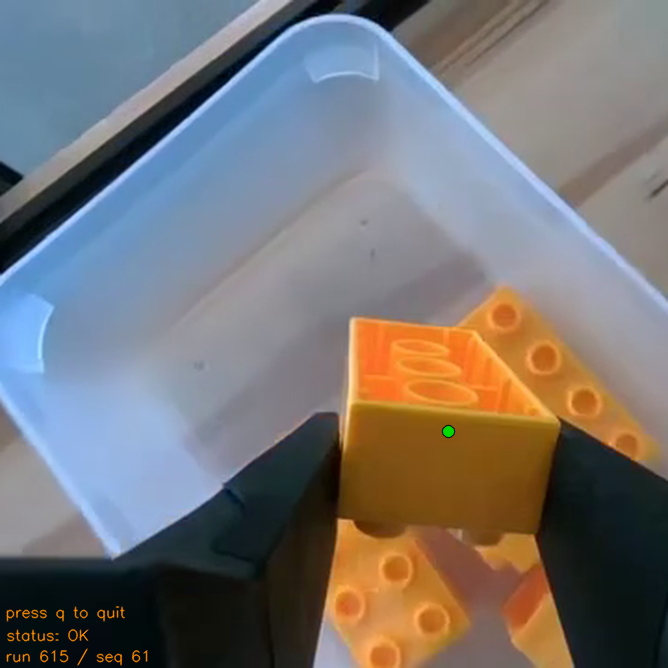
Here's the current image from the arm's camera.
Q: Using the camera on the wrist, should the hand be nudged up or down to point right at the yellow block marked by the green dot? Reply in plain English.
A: Camera frame says up.
